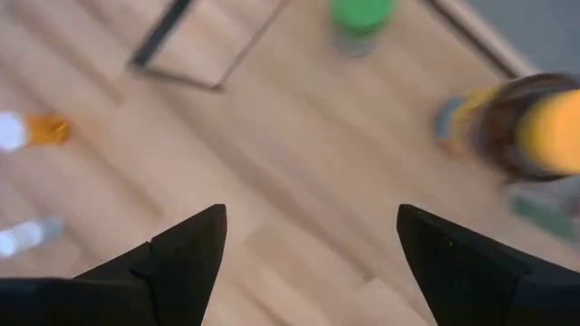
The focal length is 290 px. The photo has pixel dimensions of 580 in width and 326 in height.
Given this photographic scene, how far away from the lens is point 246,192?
383 millimetres

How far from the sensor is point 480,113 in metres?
0.205

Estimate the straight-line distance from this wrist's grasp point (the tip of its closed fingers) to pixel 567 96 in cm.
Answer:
15.4

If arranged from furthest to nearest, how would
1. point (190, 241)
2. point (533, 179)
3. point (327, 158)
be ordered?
point (327, 158) > point (533, 179) > point (190, 241)

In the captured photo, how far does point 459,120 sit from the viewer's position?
236 mm

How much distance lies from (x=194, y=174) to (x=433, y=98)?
0.975ft

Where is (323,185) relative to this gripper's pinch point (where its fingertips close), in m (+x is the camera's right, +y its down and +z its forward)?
(0.034, 0.006, 0.258)

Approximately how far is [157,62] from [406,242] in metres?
0.379

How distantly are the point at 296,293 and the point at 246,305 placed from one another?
0.073 meters

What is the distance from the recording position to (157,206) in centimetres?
40.4

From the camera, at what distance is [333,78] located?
30.4 centimetres

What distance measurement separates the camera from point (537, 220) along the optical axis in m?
0.253

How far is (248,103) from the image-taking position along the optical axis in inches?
12.61

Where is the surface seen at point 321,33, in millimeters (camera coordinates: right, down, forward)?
(33, -134, 300)

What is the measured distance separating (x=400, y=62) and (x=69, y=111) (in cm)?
43.0

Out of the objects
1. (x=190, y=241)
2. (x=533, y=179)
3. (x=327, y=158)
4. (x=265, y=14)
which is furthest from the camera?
(x=265, y=14)

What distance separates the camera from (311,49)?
0.995 feet

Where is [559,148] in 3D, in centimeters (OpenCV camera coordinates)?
(14.6, -0.9, 15.6)

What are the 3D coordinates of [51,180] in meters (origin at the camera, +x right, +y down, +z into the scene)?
(-0.344, 0.022, 0.422)

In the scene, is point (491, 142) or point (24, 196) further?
point (24, 196)

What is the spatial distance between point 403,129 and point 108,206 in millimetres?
402

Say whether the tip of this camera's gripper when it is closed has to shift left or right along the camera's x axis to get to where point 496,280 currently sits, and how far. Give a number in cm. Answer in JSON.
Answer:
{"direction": "right", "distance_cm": 3.4}

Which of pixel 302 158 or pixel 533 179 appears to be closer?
pixel 533 179

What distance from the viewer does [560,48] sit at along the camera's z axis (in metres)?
0.305

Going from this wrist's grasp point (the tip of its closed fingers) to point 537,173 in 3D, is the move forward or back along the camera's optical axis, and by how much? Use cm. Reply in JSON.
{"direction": "forward", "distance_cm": 7.0}

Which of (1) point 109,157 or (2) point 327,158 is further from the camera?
(1) point 109,157

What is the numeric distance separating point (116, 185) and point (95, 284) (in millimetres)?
421
